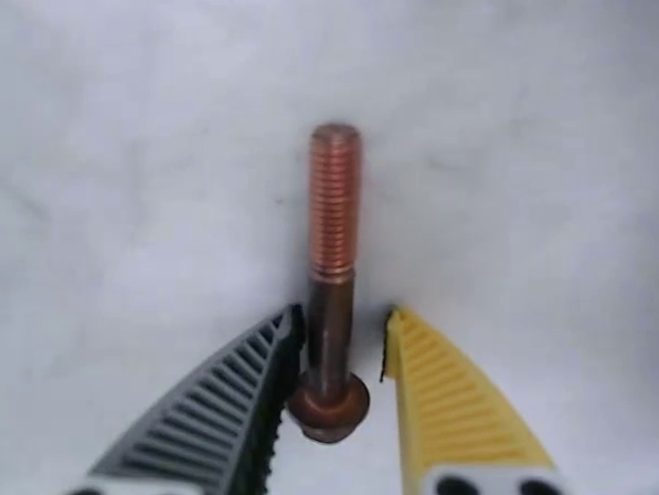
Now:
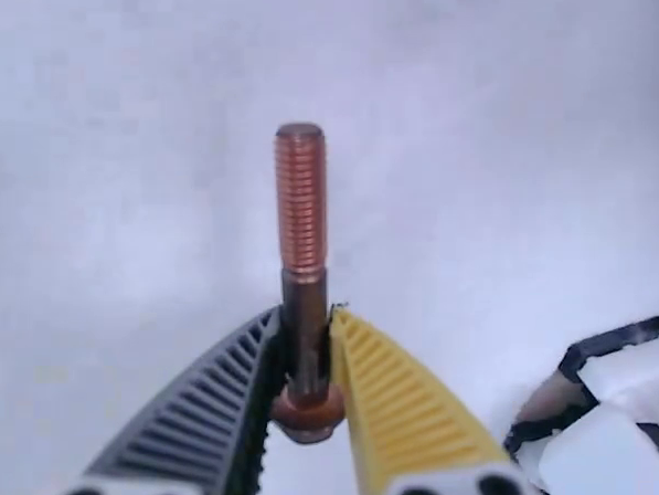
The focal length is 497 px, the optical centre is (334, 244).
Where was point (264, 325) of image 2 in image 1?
on the gripper
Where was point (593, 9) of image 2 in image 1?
[599, 219]
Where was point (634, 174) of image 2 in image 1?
[597, 385]
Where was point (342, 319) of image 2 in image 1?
moved
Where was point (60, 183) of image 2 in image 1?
out of view
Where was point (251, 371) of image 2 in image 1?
on the gripper
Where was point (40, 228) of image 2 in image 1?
out of view
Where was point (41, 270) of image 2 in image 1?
out of view
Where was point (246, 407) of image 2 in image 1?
on the gripper
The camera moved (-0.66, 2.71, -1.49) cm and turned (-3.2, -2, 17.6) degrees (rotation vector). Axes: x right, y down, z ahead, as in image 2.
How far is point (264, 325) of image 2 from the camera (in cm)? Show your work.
Same point in image 1: it moves with the camera, so can't triangulate
Estimated depth ~ 11.8 cm
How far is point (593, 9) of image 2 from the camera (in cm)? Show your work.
Same point in image 1: (599, 219)
Lens distortion: small
Without the rotation = (599, 219) rotated by (3.2, 2, -17.6) degrees = (599, 107)
Shift in y = 107 - 9 = 98 px
Pixels from centre = 107 - 244 = -137 px
Depth = (focal length * move down - pixels from centre * move ahead) / shift = (497 * 2.71 - (-137) * (-1.49)) / 98 = (1346.87 - 204.13) / 98 = 1142.74 / 98 = 11.7 cm
